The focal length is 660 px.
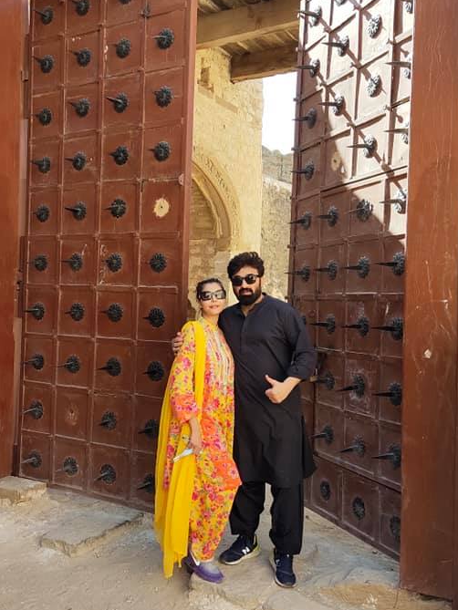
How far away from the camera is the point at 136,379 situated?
4.02 meters

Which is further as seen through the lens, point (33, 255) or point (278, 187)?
point (278, 187)

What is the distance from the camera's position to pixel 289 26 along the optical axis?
7.55 metres

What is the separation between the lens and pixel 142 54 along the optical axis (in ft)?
13.2

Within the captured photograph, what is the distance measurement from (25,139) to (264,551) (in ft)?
10.1

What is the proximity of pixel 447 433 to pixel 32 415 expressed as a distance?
279 cm

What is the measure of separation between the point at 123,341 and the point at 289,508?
1.54 m

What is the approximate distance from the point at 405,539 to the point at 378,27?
9.12 ft

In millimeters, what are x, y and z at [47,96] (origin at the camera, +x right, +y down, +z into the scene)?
(-1229, -1418, 4384)

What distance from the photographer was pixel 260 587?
9.90ft

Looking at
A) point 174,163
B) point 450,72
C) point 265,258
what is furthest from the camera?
point 265,258

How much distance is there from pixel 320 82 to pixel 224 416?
2.42 metres

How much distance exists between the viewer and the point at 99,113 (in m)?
4.17

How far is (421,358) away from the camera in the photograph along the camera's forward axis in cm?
291

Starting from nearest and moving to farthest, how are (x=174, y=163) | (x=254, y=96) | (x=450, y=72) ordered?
(x=450, y=72), (x=174, y=163), (x=254, y=96)

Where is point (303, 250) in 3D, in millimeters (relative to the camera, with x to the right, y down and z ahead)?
(506, -375, 4511)

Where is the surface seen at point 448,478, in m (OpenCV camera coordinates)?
(0.93, 0.74, 2.85)

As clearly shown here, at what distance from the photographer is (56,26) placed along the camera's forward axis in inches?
172

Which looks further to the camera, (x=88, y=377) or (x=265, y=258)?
(x=265, y=258)

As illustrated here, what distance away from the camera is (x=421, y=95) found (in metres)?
2.95

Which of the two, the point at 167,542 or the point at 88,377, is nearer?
the point at 167,542

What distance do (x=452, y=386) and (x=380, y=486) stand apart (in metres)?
1.08

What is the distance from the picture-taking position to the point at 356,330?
3.89 m
